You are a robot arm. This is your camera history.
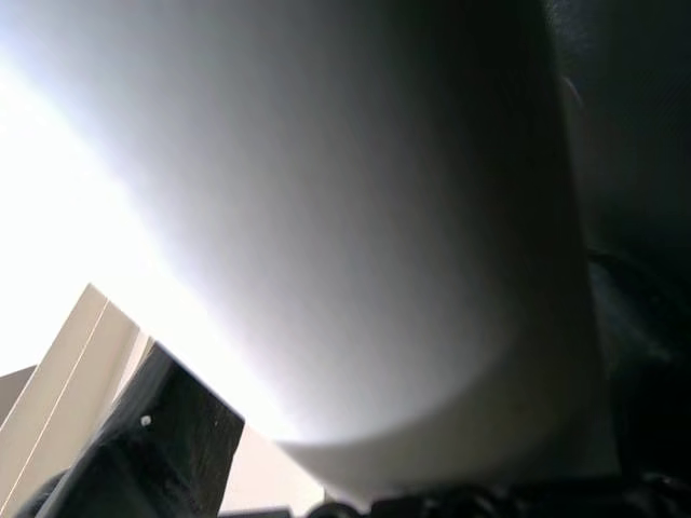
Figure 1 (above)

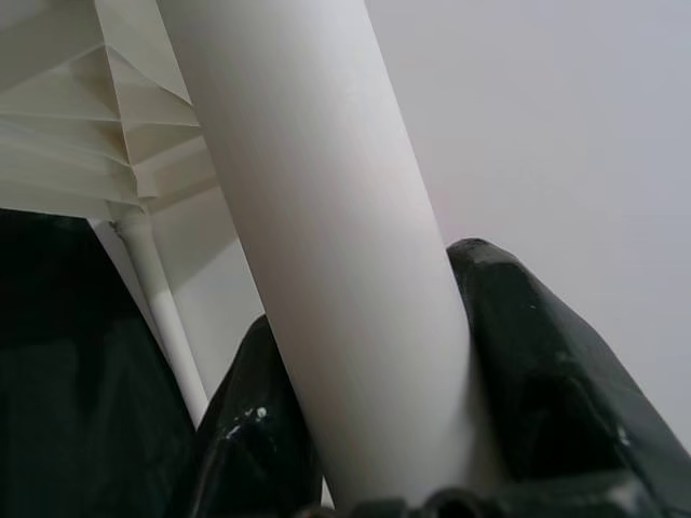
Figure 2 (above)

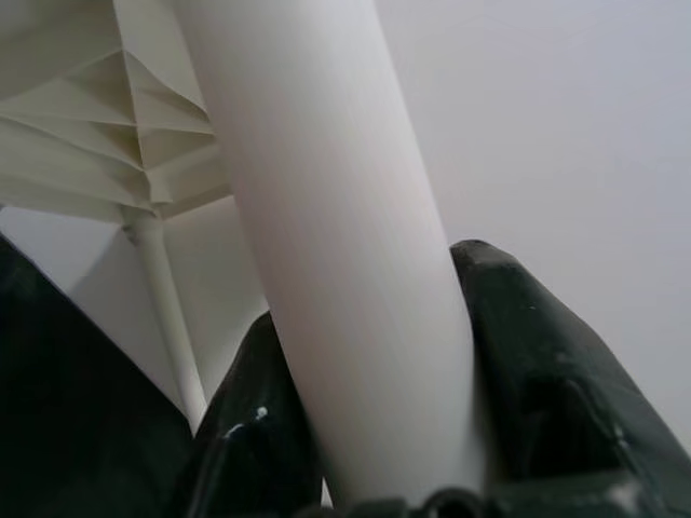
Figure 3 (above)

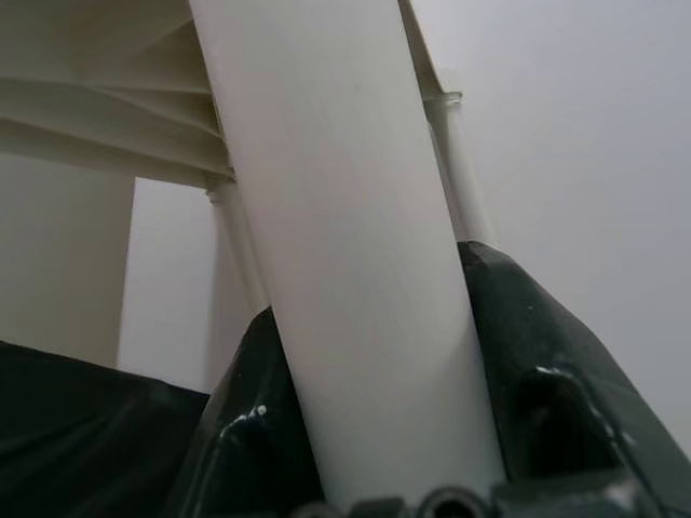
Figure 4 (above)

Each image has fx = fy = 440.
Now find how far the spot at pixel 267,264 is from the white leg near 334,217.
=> 0.6 in
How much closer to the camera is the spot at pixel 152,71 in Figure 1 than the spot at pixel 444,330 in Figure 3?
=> 0.9 in
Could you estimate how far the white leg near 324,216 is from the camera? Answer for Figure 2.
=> 2.4 in
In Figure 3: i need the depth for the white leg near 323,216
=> 2.4 in
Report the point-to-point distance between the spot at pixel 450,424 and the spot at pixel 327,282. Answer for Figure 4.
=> 1.1 in
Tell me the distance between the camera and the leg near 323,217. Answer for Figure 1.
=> 1.8 in
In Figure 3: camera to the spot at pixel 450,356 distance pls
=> 2.5 in
